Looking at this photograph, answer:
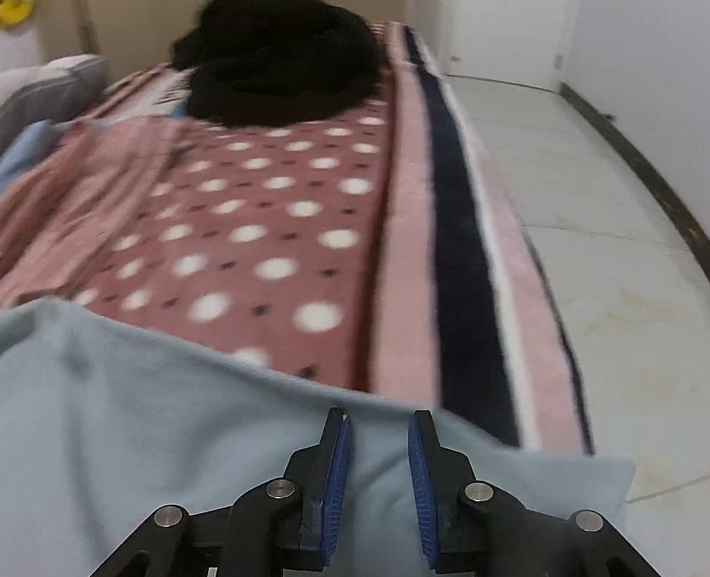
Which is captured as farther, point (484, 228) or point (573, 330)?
point (573, 330)

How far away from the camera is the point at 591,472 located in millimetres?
105

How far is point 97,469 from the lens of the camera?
119mm

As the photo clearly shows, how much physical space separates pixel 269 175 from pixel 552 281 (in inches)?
33.06

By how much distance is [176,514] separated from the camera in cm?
6.2

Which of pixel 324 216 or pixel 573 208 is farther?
pixel 573 208

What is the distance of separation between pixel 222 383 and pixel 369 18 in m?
1.810

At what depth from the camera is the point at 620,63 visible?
1.276 meters

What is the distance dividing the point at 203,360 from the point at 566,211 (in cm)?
125.2

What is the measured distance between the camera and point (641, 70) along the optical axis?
1129 millimetres

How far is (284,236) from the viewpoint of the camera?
22.1 centimetres

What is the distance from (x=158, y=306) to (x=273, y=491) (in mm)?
152

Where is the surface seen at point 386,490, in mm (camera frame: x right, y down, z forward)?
(10, 69, 113)

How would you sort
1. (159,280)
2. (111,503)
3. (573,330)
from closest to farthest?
(111,503), (159,280), (573,330)

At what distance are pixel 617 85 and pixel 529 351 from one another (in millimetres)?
2093

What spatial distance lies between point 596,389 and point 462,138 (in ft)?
2.139

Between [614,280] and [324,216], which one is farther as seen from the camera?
[614,280]

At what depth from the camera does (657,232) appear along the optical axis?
1031 millimetres

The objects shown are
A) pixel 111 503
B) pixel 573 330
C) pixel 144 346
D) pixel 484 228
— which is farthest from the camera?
pixel 573 330

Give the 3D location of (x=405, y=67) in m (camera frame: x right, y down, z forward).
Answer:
(0.070, -0.339, 0.482)

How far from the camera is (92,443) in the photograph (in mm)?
127

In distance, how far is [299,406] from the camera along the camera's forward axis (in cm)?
13.9

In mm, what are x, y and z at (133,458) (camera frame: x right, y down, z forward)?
(-97, 70, 125)
